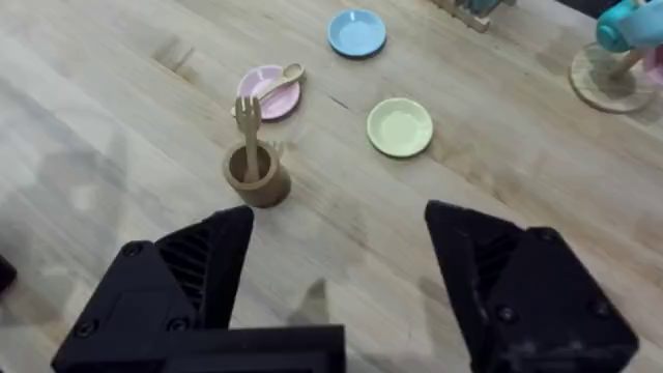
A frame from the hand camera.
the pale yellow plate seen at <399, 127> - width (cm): 7.8
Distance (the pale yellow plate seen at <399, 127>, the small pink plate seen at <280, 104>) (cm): 15.2
